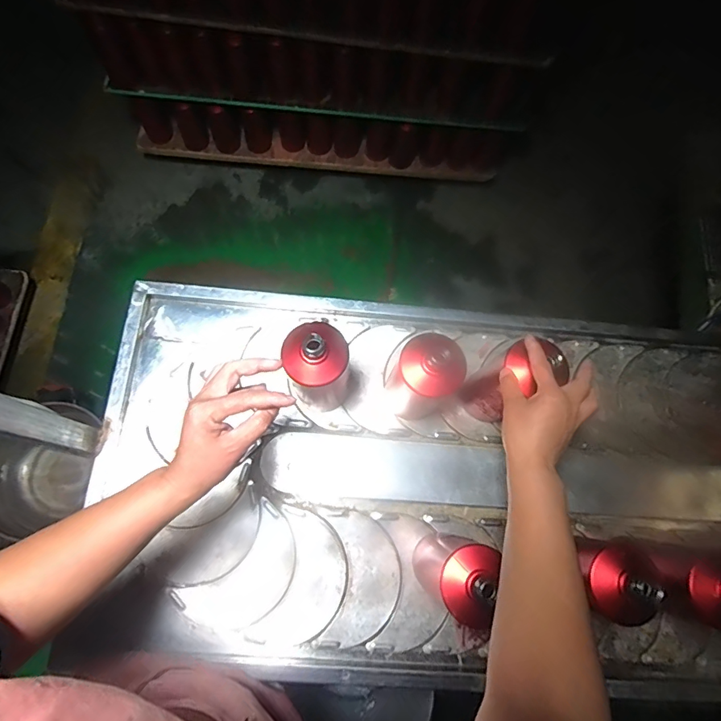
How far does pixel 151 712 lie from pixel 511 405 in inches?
15.43

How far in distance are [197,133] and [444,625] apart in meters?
1.44

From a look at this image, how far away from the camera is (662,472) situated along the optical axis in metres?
0.70

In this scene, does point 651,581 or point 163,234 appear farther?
point 163,234

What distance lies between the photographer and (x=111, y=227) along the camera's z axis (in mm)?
1449

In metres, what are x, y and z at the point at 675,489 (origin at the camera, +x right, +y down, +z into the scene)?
(0.475, 0.194, 0.685)

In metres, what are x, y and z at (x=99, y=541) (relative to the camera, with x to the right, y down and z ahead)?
(-0.222, 0.154, 0.386)

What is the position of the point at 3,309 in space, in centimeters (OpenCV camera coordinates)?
(-96.0, -13.8, 122.2)

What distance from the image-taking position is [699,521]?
668 mm

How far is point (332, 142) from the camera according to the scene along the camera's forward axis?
4.751 feet

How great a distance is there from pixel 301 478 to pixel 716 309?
76.1cm

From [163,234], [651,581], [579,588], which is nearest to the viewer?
[579,588]

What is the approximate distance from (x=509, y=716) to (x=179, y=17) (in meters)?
1.38

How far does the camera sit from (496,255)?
1.50 metres

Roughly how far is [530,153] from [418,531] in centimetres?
128.0

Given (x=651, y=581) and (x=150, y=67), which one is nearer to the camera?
(x=651, y=581)

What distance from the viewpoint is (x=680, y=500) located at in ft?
2.23

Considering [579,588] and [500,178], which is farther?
[500,178]

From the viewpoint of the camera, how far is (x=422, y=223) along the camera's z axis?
1.58 m

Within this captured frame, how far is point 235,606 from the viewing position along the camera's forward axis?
60.7cm

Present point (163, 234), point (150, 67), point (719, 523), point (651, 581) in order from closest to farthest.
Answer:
point (651, 581)
point (719, 523)
point (150, 67)
point (163, 234)

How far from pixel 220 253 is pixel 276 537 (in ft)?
3.68

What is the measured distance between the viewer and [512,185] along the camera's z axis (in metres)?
1.49
